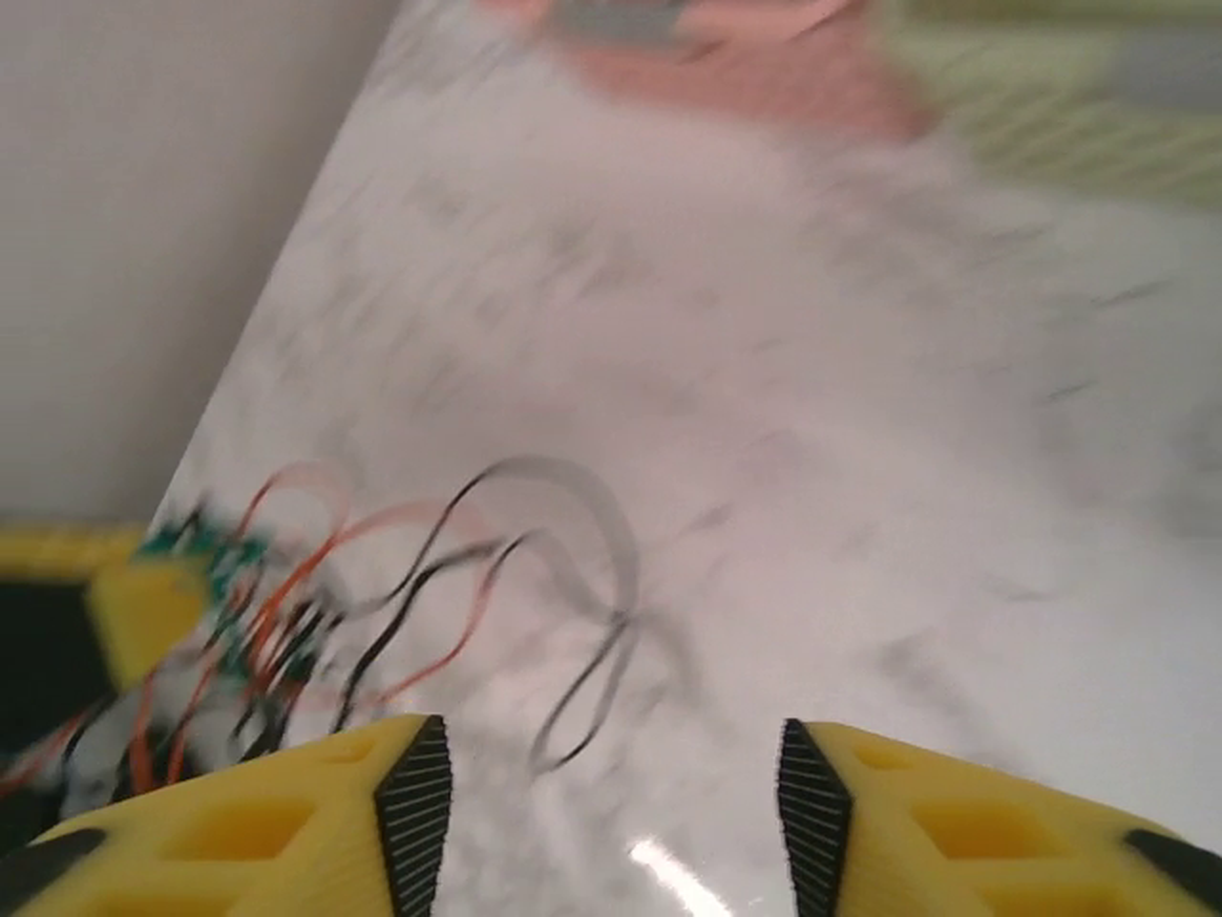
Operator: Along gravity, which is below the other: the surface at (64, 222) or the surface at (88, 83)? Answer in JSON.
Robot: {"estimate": "surface at (64, 222)"}
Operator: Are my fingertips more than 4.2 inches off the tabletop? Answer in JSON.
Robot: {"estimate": true}
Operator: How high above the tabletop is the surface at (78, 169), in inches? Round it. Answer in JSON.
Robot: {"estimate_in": 5}
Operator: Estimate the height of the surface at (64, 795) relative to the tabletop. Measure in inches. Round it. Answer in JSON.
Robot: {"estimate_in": 3}
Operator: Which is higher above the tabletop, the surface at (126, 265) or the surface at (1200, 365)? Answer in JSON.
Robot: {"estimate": "surface at (126, 265)"}
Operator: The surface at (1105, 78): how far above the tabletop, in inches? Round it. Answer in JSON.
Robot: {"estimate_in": 3}
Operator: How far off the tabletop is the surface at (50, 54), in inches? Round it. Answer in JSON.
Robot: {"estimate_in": 6}
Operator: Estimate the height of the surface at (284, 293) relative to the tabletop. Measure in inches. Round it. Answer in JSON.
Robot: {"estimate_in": 0}
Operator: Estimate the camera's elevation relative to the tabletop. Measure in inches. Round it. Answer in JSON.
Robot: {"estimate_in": 10}
